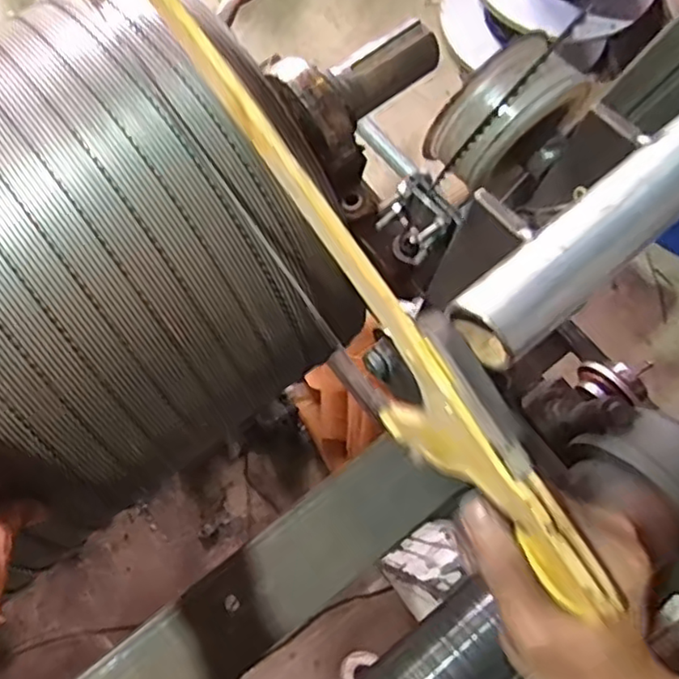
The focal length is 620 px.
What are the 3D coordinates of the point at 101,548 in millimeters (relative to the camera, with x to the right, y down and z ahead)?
(-463, 399, 1168)

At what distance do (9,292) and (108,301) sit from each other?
0.099m

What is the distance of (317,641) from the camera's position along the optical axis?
1200mm

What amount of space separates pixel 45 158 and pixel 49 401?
0.838 feet

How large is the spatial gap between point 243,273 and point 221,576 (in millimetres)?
313

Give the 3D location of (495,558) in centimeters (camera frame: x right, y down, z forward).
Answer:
(7.2, 10.4, 32.5)

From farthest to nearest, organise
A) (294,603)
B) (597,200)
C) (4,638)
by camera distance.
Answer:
(4,638), (294,603), (597,200)

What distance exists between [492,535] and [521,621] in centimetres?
3.9

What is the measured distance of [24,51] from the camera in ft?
2.091

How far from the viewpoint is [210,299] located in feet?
2.232

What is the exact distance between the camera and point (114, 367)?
2.121 feet

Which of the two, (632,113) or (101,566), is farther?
(101,566)

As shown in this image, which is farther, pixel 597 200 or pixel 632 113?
pixel 632 113

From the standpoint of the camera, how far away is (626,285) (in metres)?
1.442

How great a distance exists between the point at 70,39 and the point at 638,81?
56.6 cm

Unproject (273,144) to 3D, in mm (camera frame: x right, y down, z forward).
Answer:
(-30, -85, 263)

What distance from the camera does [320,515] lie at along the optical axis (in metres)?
0.605

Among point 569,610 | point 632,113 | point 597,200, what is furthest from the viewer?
point 632,113

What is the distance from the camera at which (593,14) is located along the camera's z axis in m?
1.367

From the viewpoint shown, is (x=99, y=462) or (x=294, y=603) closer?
(x=294, y=603)

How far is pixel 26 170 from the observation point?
0.591 m

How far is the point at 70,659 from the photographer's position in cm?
112.3

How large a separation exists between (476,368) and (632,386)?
1.501 ft
